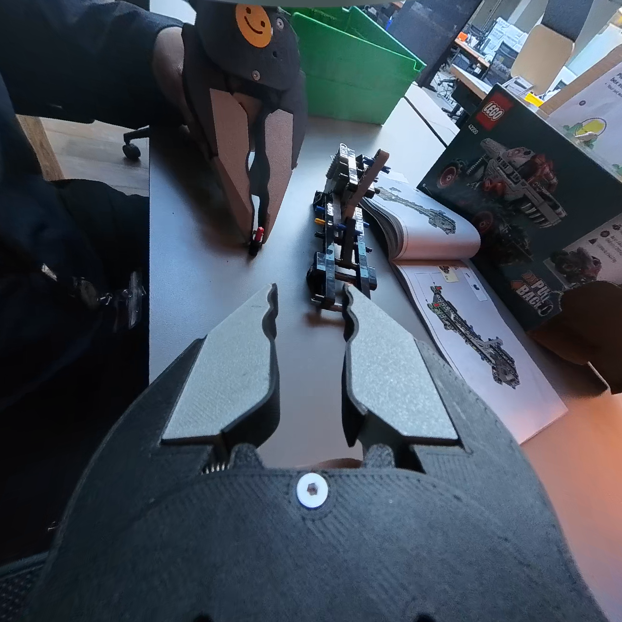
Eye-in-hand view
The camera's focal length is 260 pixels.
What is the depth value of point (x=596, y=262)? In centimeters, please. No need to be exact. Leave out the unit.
25

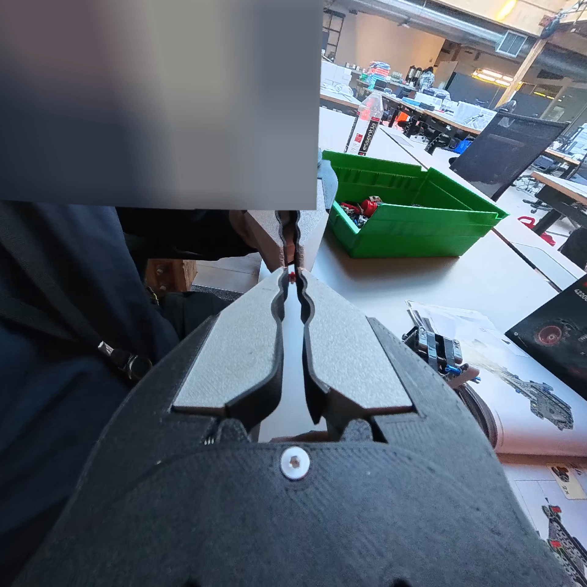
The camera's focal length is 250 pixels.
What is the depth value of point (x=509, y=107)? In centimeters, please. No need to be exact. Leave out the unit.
428

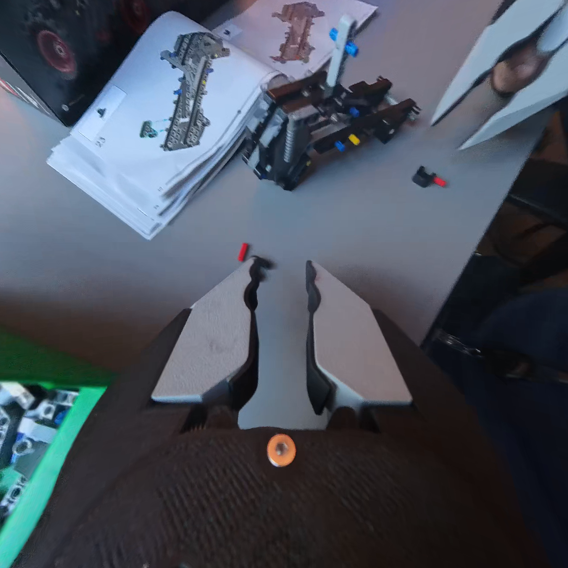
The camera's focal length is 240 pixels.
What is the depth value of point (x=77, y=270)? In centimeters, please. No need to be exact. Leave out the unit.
18

